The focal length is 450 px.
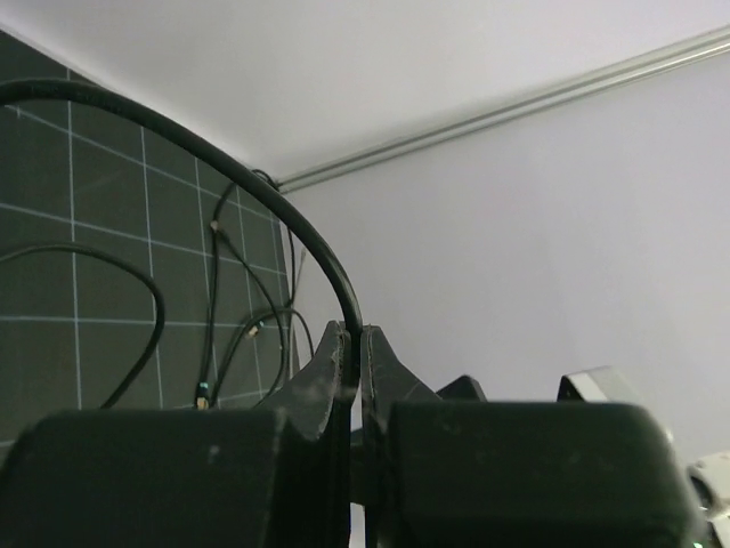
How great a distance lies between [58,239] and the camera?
1.511 feet

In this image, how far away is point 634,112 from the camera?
2.462 feet

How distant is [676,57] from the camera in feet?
2.338

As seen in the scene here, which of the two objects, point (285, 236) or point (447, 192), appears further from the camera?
point (285, 236)

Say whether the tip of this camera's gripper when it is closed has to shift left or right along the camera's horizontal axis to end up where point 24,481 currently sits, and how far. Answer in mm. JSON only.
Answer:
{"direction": "left", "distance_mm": 20}

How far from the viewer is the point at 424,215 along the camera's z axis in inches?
34.30

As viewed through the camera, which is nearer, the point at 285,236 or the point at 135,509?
the point at 135,509

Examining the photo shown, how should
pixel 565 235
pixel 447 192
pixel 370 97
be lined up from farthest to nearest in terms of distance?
pixel 447 192
pixel 565 235
pixel 370 97

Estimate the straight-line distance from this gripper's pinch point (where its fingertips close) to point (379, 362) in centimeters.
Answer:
4.5

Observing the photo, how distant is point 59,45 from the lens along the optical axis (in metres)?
0.501

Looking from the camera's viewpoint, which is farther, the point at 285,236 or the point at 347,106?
the point at 285,236

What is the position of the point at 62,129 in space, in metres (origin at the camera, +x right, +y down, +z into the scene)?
(-0.338, -0.163, 0.493)

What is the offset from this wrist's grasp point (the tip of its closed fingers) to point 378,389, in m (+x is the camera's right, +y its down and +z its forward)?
(0.006, 0.004, -0.062)

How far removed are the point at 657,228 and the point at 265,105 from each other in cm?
66.0

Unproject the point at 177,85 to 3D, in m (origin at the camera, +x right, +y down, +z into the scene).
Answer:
(-0.257, -0.260, 0.604)

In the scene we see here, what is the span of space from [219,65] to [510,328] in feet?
2.027

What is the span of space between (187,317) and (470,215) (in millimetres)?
524

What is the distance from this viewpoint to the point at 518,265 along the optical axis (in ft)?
2.624

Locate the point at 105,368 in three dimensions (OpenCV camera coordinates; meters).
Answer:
(-0.280, 0.098, 0.477)

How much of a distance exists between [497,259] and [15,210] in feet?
2.284

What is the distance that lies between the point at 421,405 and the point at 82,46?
0.638 m

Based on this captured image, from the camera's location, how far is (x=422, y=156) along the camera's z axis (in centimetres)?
88.3

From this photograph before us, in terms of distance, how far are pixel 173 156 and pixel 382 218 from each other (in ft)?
1.330

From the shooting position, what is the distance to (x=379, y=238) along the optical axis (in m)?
0.902

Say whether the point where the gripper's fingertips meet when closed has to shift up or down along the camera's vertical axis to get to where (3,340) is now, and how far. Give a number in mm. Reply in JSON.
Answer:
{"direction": "down", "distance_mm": 39}

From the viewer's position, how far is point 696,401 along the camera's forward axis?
2.245ft

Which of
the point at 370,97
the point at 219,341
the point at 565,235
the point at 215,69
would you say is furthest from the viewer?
the point at 565,235
